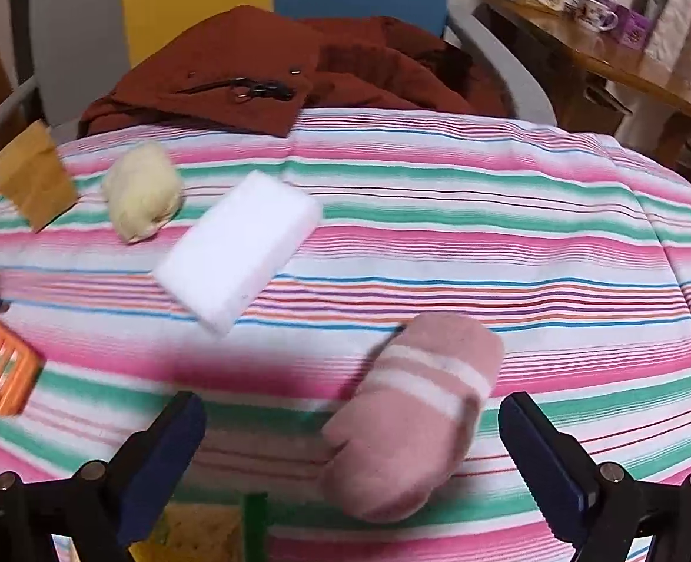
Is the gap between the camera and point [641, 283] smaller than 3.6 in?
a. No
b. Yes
a

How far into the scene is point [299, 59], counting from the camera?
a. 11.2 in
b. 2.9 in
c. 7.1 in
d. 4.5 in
a

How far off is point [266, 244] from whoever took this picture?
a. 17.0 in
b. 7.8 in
b

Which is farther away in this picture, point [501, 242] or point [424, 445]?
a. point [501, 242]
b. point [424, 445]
a

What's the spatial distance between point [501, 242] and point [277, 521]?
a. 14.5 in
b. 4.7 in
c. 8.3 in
c

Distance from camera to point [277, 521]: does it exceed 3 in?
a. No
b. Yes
b

